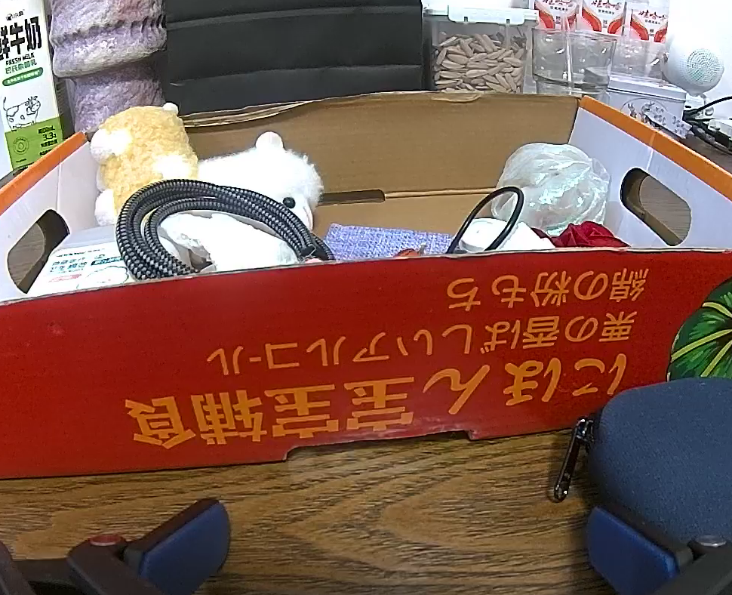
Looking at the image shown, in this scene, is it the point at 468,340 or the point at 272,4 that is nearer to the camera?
the point at 468,340

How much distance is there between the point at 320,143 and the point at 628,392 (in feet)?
0.82

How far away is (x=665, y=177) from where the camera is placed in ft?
0.84

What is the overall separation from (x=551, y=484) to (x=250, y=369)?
3.83 inches

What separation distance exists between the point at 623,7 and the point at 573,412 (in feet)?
1.95

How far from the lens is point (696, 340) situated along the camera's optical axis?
16.0 cm

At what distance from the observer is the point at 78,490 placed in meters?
0.17

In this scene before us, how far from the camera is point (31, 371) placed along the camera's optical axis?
141 mm

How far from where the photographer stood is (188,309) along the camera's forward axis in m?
0.14

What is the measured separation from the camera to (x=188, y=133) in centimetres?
33.2

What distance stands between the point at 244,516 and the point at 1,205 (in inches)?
7.17

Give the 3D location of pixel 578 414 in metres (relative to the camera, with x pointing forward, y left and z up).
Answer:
(0.174, -0.070, -0.038)

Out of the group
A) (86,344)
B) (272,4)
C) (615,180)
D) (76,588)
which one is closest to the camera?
(76,588)

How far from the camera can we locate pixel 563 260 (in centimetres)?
13.9

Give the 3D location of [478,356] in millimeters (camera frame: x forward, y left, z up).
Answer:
(154, -31, -16)

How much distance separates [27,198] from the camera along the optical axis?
0.24 metres

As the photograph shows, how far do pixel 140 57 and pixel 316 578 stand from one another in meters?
0.55

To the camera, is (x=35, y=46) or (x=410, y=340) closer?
(x=410, y=340)

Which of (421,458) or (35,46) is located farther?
(35,46)

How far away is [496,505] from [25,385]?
5.73 inches

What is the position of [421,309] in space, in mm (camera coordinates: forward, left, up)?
(143, -14, -3)

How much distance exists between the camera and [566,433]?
179mm

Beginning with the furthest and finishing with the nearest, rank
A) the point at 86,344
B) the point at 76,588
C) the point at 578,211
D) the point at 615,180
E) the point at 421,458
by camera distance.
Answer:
the point at 615,180 → the point at 578,211 → the point at 421,458 → the point at 86,344 → the point at 76,588
